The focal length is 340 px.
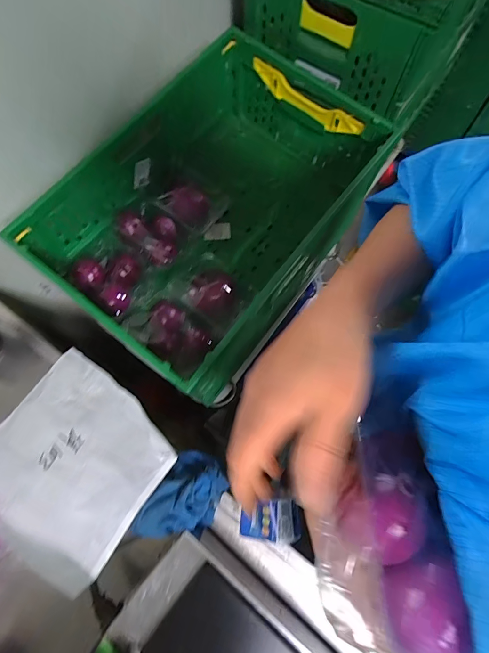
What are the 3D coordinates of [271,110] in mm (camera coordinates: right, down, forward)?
(61, -495, 784)

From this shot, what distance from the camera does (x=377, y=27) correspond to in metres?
0.62

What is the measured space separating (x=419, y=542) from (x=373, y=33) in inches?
31.77

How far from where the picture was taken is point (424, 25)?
580 mm

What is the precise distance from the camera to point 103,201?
26.04 inches

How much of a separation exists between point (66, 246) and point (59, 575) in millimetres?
550

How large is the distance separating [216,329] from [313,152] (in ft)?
1.53

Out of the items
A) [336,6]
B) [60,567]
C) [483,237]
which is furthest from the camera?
[336,6]

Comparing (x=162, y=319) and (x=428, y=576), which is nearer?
(x=428, y=576)

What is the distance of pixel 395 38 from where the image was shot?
0.62 meters

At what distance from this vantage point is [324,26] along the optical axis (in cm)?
67.0

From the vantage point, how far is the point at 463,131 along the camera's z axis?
1.42m

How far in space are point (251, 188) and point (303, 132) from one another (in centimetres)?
15.9

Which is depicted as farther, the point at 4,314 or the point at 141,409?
the point at 4,314

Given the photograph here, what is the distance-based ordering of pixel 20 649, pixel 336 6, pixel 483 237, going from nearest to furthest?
pixel 483 237
pixel 20 649
pixel 336 6

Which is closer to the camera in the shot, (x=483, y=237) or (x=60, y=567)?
(x=483, y=237)

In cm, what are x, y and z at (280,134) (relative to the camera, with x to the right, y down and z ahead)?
(8.4, -45.0, 80.5)

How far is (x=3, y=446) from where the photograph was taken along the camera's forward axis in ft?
1.75

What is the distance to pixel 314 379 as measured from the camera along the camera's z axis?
216mm

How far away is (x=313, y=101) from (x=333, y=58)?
0.13 m

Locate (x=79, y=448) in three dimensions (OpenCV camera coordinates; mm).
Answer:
(-257, 190, 526)

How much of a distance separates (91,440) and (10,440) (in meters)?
0.13

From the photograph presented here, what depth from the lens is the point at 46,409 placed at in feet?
1.85
